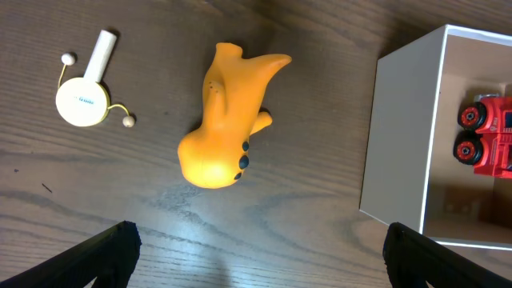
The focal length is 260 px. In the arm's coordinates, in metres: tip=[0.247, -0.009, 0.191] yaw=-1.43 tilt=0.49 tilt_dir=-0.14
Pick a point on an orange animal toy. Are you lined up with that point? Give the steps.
Orange animal toy: at (214, 146)
Where the gripper would land: (234, 181)
Gap right in the image ≈ -0.019 m
Gap up in the image ≈ 0.033 m
Image right, in the arm's axes = (cos(yaw), sin(yaw)) = (cos(-1.43), sin(-1.43)) = (0.140, -0.990)
Image up, in the arm's axes = (-sin(yaw), cos(yaw)) = (0.990, 0.140)
Move = gap right × image right + gap up × image up = -0.019 × (0.140, -0.990) + 0.033 × (0.990, 0.140) = (0.030, 0.023) m
Target = tip + move = (0.247, -0.009) + (0.030, 0.023) = (0.277, 0.014) m
Distance to move = √(0.030² + 0.023²) = 0.038 m
Lined up (within 0.02 m)? 0.038 ≥ 0.02, so no
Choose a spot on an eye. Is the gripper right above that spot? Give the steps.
Eye: at (244, 160)
Where the gripper would land: (234, 181)
Gap right in the image ≈ 0.009 m
Gap up in the image ≈ 0.021 m
Image right, in the arm's axes = (cos(yaw), sin(yaw)) = (cos(-1.43), sin(-1.43)) = (0.140, -0.990)
Image up, in the arm's axes = (-sin(yaw), cos(yaw)) = (0.990, 0.140)
Move = gap right × image right + gap up × image up = 0.009 × (0.140, -0.990) + 0.021 × (0.990, 0.140) = (0.022, -0.006) m
Target = tip + move = (0.247, -0.009) + (0.022, -0.006) = (0.269, -0.015) m
Distance to move = √(0.022² + (-0.006)²) = 0.023 m
Lined up (within 0.02 m)? 0.023 ≥ 0.02, so no
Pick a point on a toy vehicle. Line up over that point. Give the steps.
Toy vehicle: at (482, 146)
Where the gripper would land: (234, 181)
Gap right in the image ≈ 0.288 m
Gap up in the image ≈ 0.035 m
Image right, in the arm's axes = (cos(yaw), sin(yaw)) = (cos(-1.43), sin(-1.43)) = (0.140, -0.990)
Image up, in the arm's axes = (-sin(yaw), cos(yaw)) = (0.990, 0.140)
Move = gap right × image right + gap up × image up = 0.288 × (0.140, -0.990) + 0.035 × (0.990, 0.140) = (0.075, -0.280) m
Target = tip + move = (0.247, -0.009) + (0.075, -0.280) = (0.322, -0.289) m
Distance to move = √(0.075² + (-0.280)²) = 0.290 m
Already lined up (within 0.02 m)? 0.290 ≥ 0.02, so no
